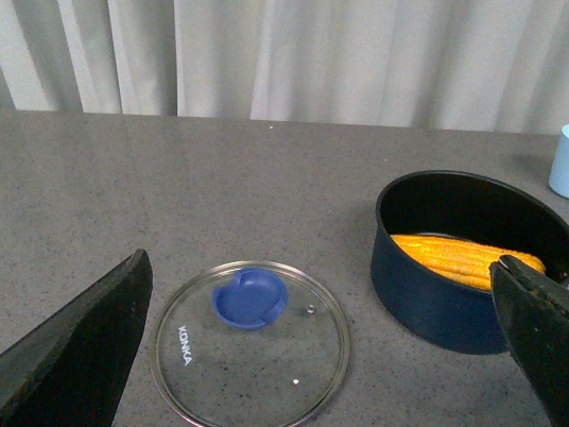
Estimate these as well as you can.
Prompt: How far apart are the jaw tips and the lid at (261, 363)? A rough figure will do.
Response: 11in, roughly.

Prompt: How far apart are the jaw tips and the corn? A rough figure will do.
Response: 12in, roughly.

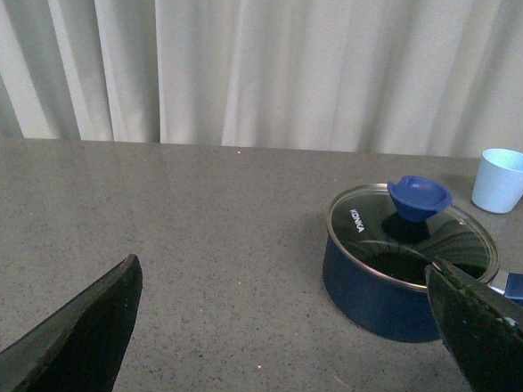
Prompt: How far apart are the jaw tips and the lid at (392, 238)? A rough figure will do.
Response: 11in, roughly.

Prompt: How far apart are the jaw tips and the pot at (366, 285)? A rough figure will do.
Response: 10in, roughly.

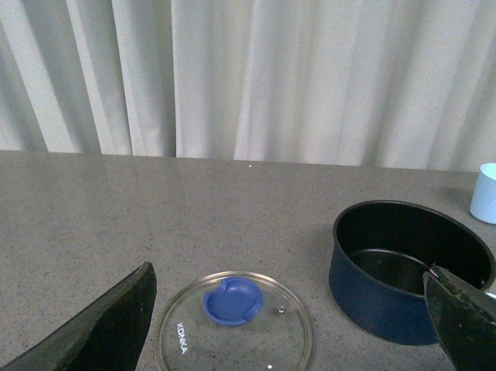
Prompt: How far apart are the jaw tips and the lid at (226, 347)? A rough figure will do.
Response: 11in, roughly.

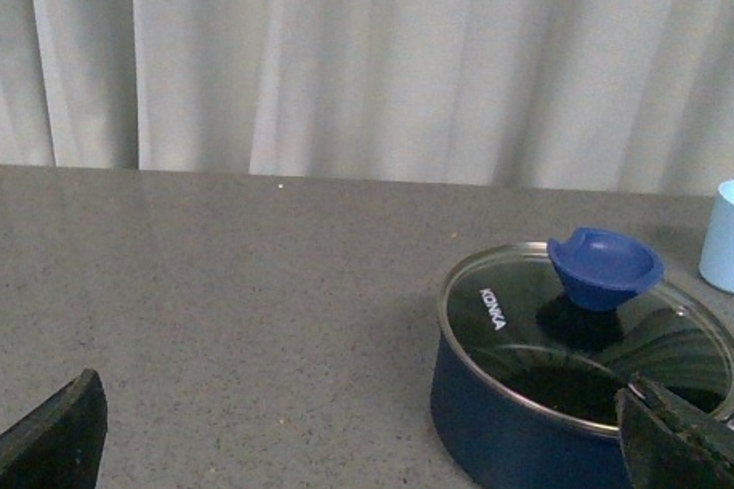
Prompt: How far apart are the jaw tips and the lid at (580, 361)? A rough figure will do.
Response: 11in, roughly.

